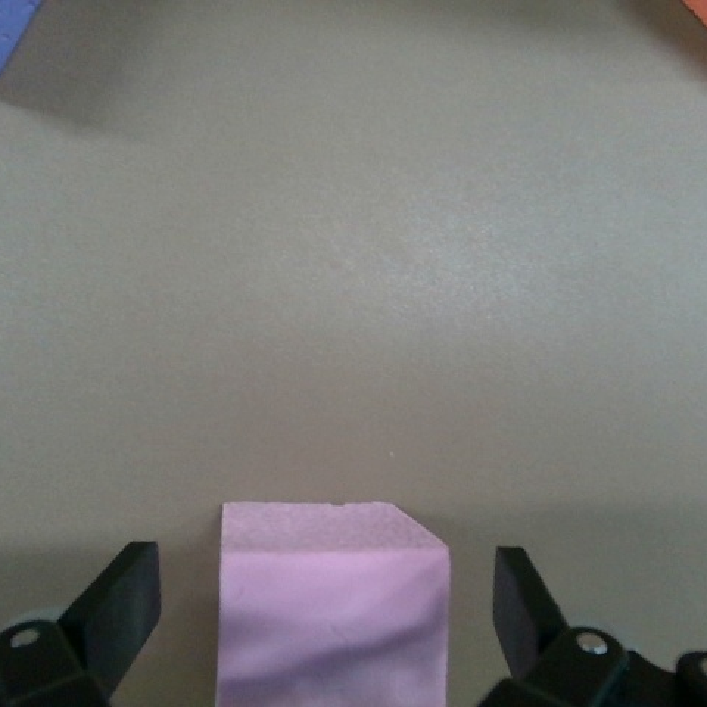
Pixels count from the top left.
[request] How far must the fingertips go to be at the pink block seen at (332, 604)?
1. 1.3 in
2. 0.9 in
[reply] 1.
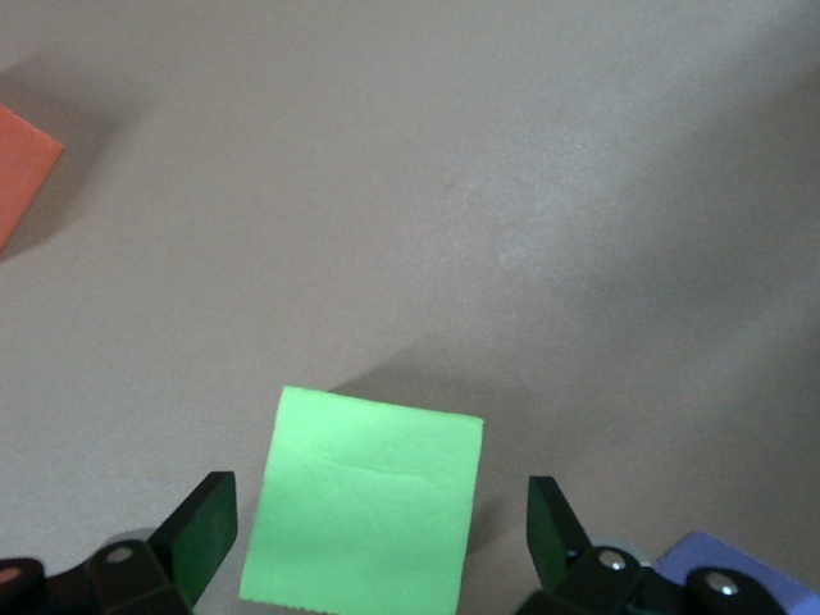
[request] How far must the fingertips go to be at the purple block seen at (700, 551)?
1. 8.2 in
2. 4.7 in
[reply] 2.
